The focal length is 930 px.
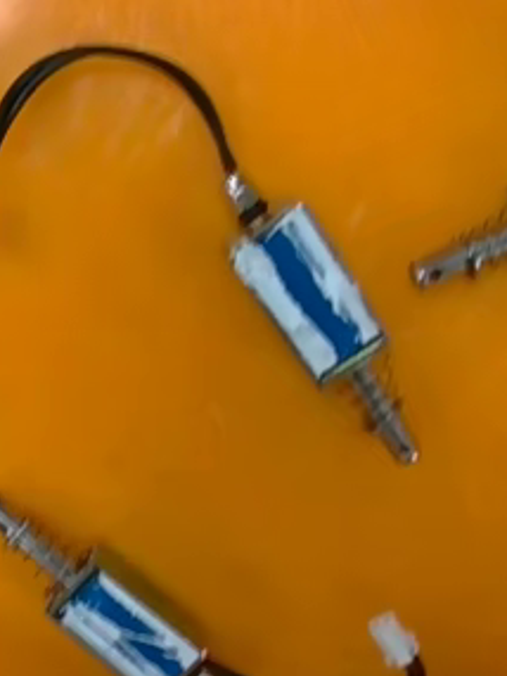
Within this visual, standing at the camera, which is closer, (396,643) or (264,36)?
(264,36)

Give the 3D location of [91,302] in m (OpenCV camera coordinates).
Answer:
(-0.030, -0.007, 0.175)

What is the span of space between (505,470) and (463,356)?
26 millimetres

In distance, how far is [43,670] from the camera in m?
0.188

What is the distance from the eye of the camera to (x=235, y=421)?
18.3cm

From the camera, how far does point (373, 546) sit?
0.629ft

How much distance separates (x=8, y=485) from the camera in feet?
0.590

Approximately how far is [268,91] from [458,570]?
0.334 feet

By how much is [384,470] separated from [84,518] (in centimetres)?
6.1

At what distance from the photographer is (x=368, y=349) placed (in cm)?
16.9

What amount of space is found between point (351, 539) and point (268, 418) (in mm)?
31

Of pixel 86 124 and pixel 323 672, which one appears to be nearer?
pixel 86 124

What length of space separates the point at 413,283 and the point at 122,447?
63mm

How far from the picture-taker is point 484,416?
0.620 ft

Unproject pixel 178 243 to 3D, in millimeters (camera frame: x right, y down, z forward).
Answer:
(-14, -17, 175)

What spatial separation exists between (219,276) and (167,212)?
1.5 cm

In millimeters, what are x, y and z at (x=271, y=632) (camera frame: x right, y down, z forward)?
(4, 62, 193)

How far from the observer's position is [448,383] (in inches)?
7.35

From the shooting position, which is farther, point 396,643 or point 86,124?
point 396,643

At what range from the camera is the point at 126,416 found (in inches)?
7.09

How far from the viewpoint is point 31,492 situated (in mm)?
181
